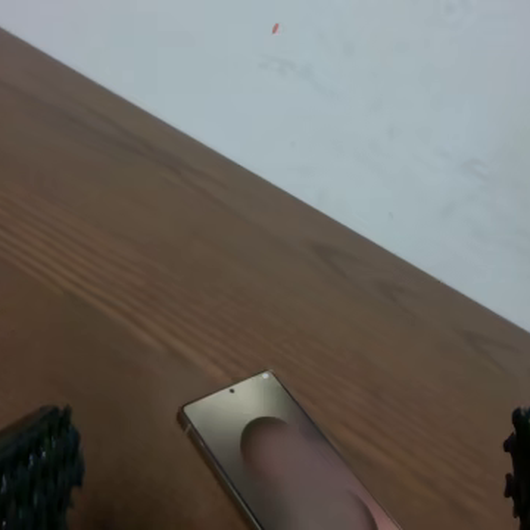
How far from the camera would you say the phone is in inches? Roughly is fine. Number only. 11
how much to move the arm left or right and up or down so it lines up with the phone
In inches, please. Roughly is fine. left: 0, down: 6
